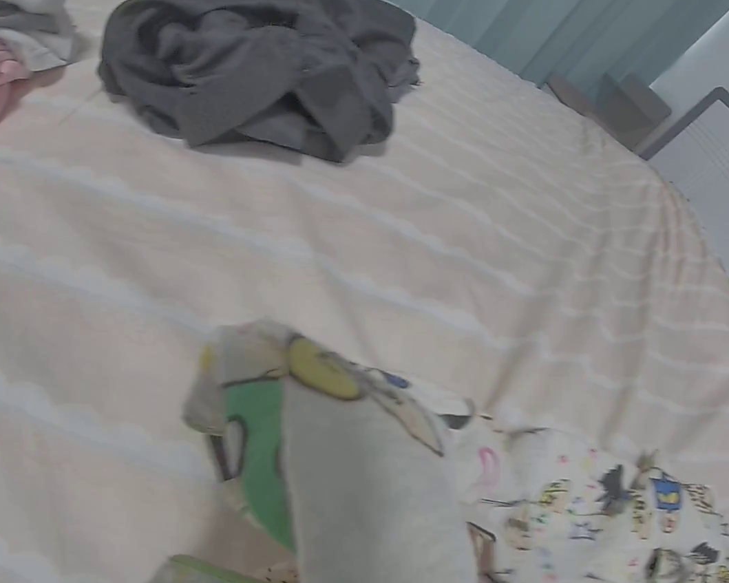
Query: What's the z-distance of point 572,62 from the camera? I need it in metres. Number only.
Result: 1.202
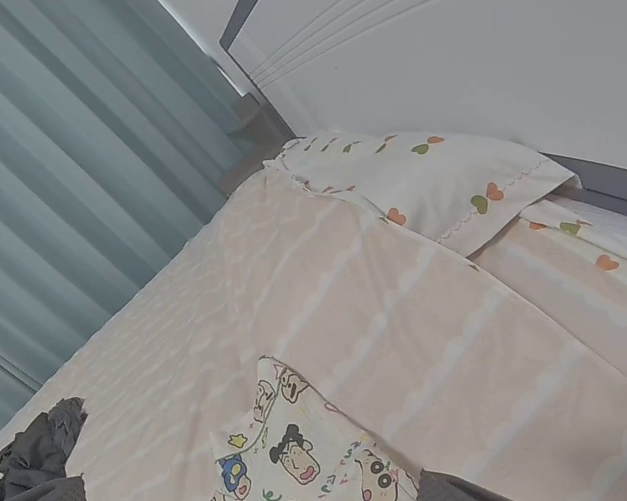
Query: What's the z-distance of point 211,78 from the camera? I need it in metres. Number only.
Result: 1.460
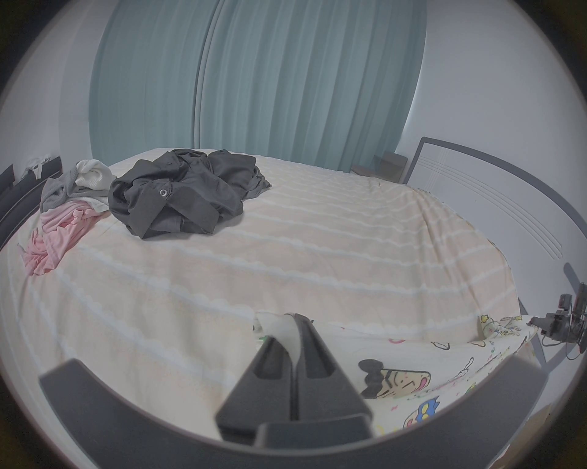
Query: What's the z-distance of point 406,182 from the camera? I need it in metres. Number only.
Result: 1.041
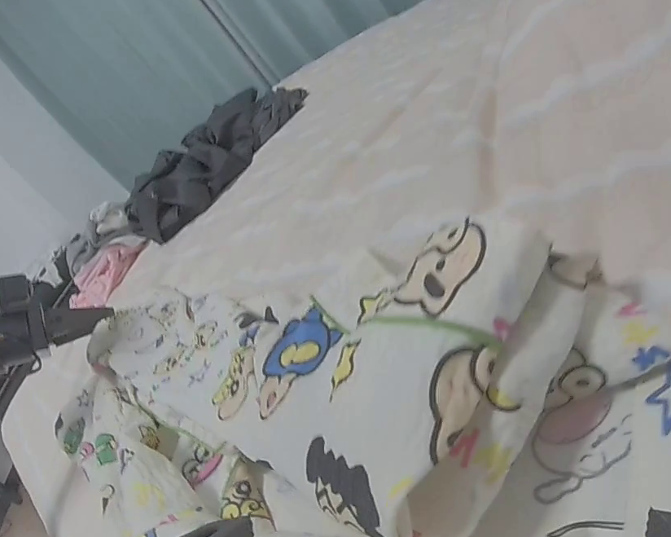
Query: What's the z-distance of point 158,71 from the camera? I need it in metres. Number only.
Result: 2.036
